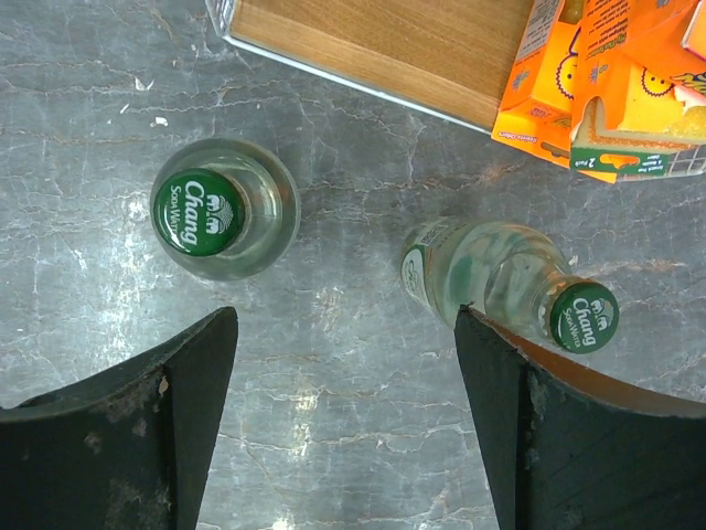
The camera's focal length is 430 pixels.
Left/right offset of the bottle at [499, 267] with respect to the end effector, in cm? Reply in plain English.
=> The left/right displacement of the bottle at [499, 267] relative to the tool tip is 6.7 cm right.
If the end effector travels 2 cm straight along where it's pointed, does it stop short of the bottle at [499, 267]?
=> yes
